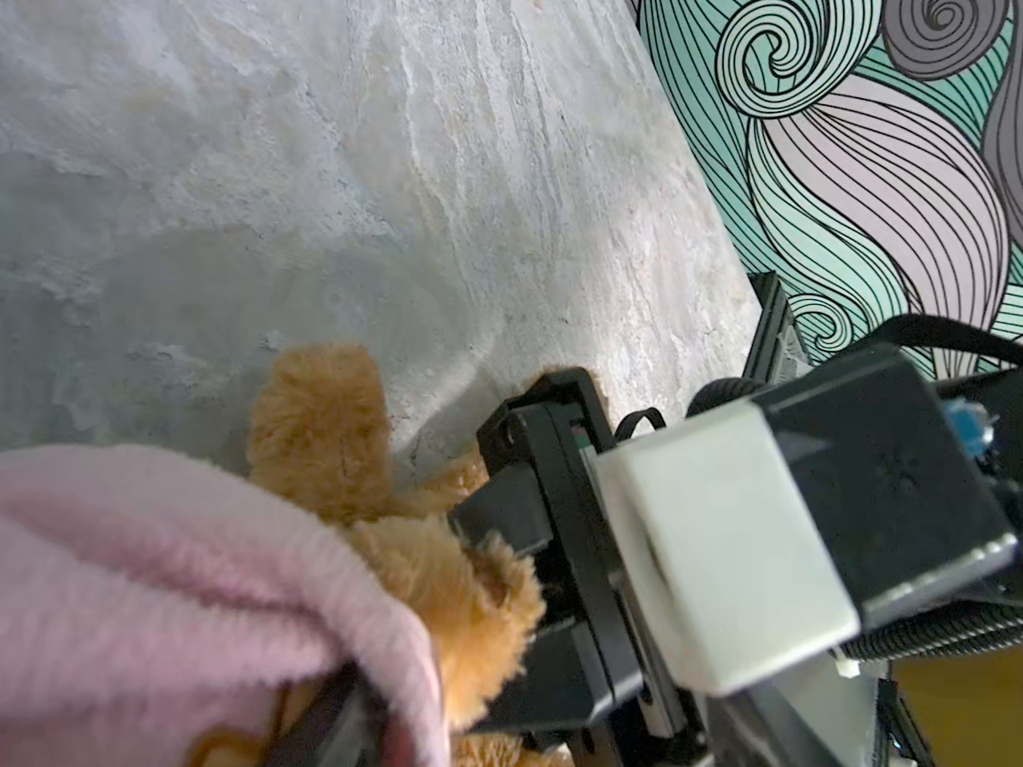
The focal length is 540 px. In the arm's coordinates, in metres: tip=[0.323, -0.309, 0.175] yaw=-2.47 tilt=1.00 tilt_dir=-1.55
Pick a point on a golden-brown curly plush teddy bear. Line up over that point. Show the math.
Golden-brown curly plush teddy bear: pixel (317, 454)
Spot straight below the gripper: (490, 657)
Error right in the image ~ -0.003 m
Error up in the image ~ 0.043 m
Image right, in the arm's axes = (cos(yaw), sin(yaw)) = (cos(-2.47), sin(-2.47)) = (-0.783, -0.622)
Image up, in the arm's axes = (-sin(yaw), cos(yaw)) = (0.622, -0.783)
Move = error right * image right + error up * image up = -0.003 * (-0.783, -0.622) + 0.043 * (0.622, -0.783) = (0.029, -0.032) m
New position = tip + move = (0.323, -0.309) + (0.029, -0.032) = (0.352, -0.341) m
Distance to move = sqrt(0.029**2 + (-0.032)**2) = 0.043 m
Already lined up (within 0.02 m)? 0.043 >= 0.02, so no
